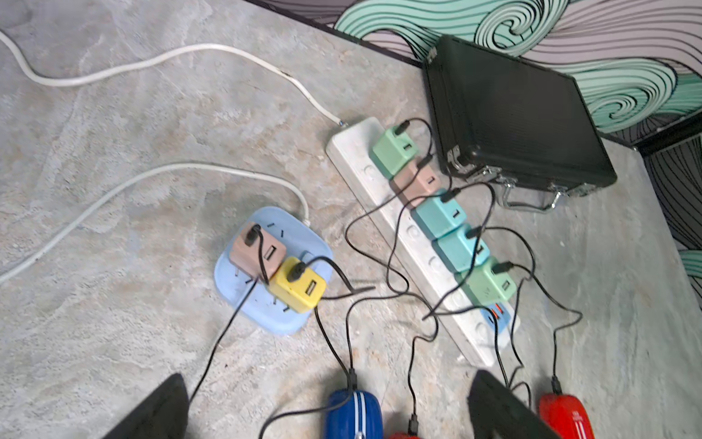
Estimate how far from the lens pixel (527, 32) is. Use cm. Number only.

51.5

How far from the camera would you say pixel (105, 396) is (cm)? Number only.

23.7

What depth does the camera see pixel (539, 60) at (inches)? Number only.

22.0

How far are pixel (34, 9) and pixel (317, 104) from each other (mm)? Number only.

336

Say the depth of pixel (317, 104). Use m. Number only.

0.406

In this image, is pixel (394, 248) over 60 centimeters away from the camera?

no

